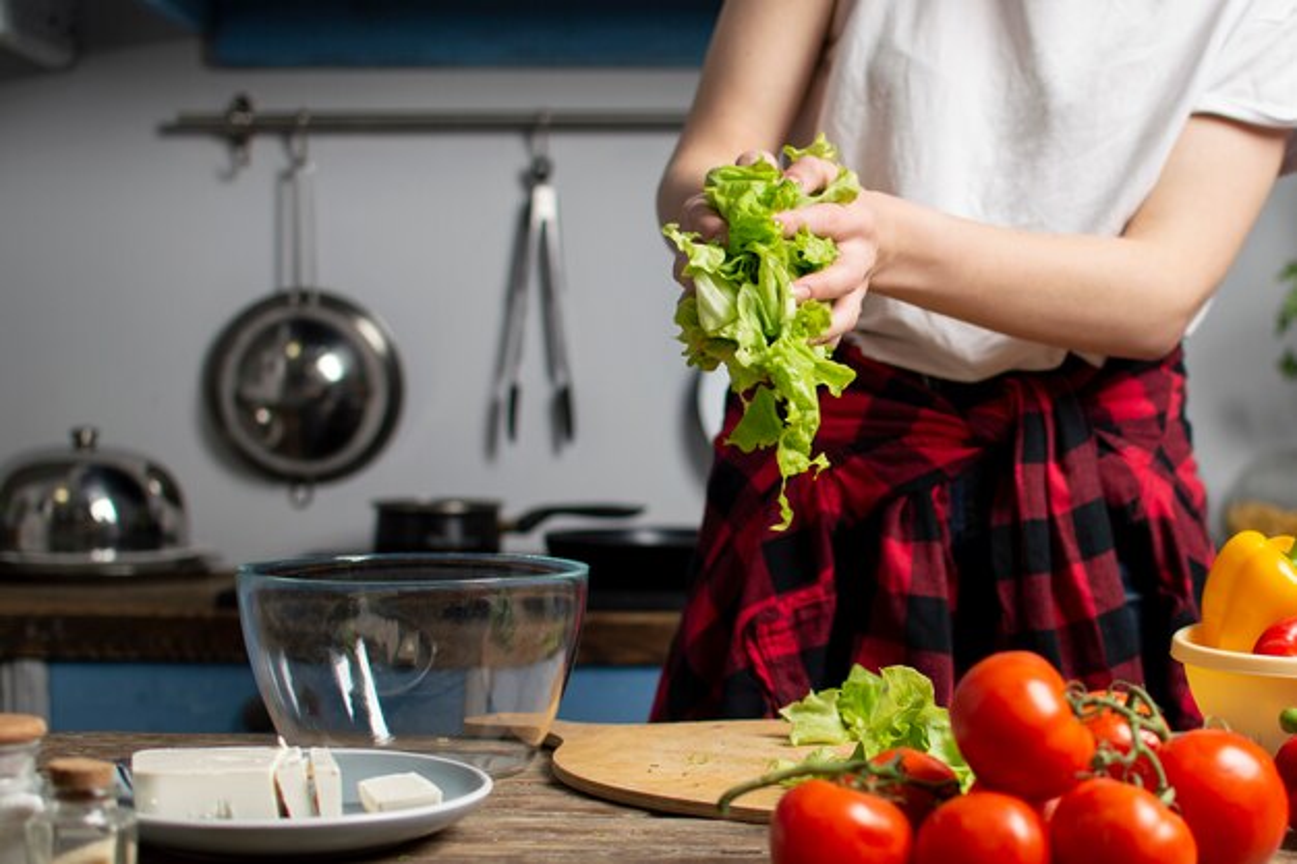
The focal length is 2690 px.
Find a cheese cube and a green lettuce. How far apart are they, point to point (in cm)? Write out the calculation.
Cheese cube: pixel (208, 782), depth ~ 135.6 cm
Green lettuce: pixel (763, 309), depth ~ 157.9 cm
Difference in the image plane ~ 38.2 cm
Depth difference = 157.9 - 135.6 = 22.3 cm
Total distance = sqrt(difference in the image plane**2 + depth difference**2) = sqrt(38.2**2 + 22.3**2) = 44.2 cm
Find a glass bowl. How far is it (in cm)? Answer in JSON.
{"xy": [415, 649], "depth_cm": 146.8}
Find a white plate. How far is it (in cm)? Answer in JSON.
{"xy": [334, 829], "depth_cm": 133.0}
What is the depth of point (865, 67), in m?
1.998
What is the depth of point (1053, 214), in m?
1.999
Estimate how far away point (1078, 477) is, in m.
2.015
